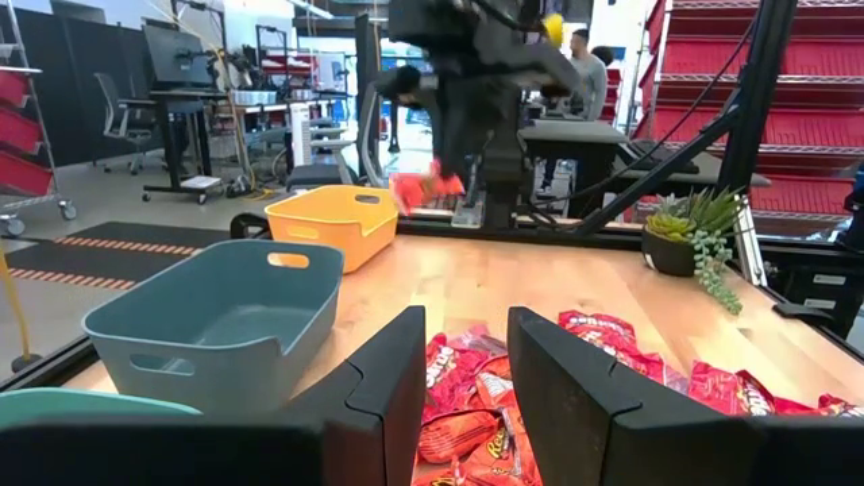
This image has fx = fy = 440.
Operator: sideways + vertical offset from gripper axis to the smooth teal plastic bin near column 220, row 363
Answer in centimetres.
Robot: 15 cm left, 11 cm down
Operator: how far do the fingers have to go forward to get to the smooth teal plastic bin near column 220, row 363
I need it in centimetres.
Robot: 14 cm
